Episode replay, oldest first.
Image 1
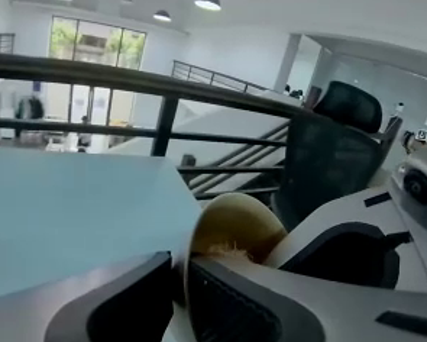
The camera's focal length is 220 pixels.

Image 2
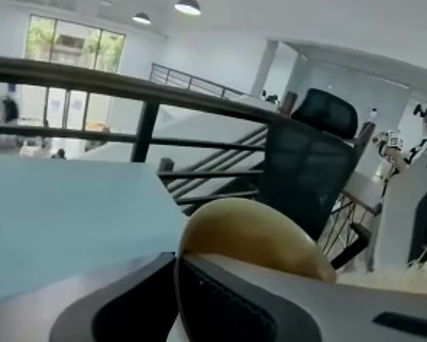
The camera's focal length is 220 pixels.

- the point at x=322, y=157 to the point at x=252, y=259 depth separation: 0.9 m
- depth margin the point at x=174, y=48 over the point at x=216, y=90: 0.9 m
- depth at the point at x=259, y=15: 3.8 m
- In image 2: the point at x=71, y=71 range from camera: 0.6 m
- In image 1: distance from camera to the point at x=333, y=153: 1.0 m
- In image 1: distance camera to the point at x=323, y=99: 1.0 m
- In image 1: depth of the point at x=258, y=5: 4.0 m
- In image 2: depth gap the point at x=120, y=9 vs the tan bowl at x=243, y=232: 4.9 m
